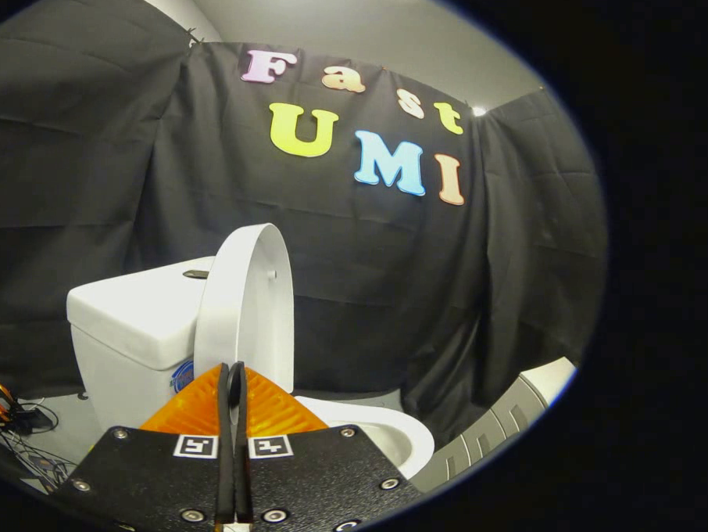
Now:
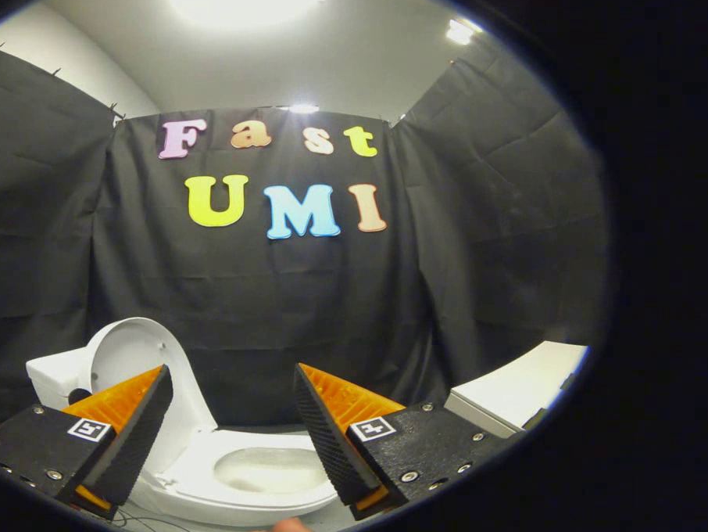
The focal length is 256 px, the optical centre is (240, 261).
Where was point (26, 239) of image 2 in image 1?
[76, 136]
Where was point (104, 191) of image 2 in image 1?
[174, 100]
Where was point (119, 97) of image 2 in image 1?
[192, 24]
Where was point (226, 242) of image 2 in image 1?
[308, 174]
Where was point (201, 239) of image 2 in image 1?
[280, 165]
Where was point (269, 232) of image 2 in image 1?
[357, 174]
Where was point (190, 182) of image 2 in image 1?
[275, 107]
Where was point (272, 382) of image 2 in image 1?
[321, 337]
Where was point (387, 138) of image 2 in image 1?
[472, 124]
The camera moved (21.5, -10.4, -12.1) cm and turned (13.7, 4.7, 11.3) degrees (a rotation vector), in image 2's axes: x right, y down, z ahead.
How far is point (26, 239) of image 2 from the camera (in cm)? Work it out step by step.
Match in image 1: (76, 136)
Lens distortion: too large to triangulate
Depth ≈ 80.5 cm
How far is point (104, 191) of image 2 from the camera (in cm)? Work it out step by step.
Match in image 1: (174, 100)
Lens distortion: too large to triangulate
Depth ≈ 125.0 cm
